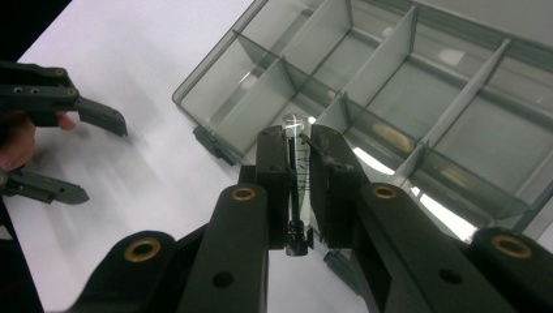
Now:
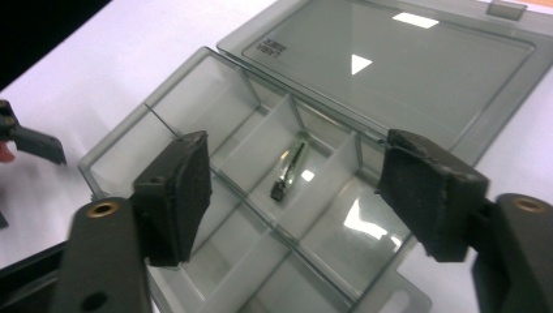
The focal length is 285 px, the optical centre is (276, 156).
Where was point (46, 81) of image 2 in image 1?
[85, 20]
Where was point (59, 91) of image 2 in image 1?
[103, 30]
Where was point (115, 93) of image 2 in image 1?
[171, 27]
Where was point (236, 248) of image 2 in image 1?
hidden
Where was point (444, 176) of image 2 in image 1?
on the gripper
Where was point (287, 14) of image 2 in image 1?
out of view
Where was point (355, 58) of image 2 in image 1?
out of view
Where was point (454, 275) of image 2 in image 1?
out of view
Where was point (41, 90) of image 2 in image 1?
[82, 30]
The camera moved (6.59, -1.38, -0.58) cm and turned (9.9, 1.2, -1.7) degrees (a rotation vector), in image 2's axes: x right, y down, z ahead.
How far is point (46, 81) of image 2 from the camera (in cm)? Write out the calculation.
Same point in image 1: (85, 20)
Lens distortion: small
With the camera's turn undone = (85, 20) rotated by (-9.9, -1.2, 1.7) degrees = (92, 70)
Parallax in x = 92 - 46 = 46 px
Pixels from centre = 92 - 276 = -184 px
Depth = (focal length * move right - pixels from centre * move ahead) / parallax = (285 * 6.59 - (-184) * (-0.58)) / 46 = (1878.15 - 106.72) / 46 = 1771.43 / 46 = 38.5 cm
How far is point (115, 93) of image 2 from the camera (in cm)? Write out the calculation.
Same point in image 1: (171, 27)
Lens distortion: small
With the camera's turn undone = (171, 27) rotated by (-9.9, -1.2, 1.7) degrees = (174, 79)
Parallax in x = 174 - 115 = 59 px
Pixels from centre = 174 - 276 = -102 px
Depth = (focal length * move right - pixels from centre * move ahead) / parallax = (285 * 6.59 - (-102) * (-0.58)) / 59 = (1878.15 - 59.16) / 59 = 1818.99 / 59 = 30.8 cm
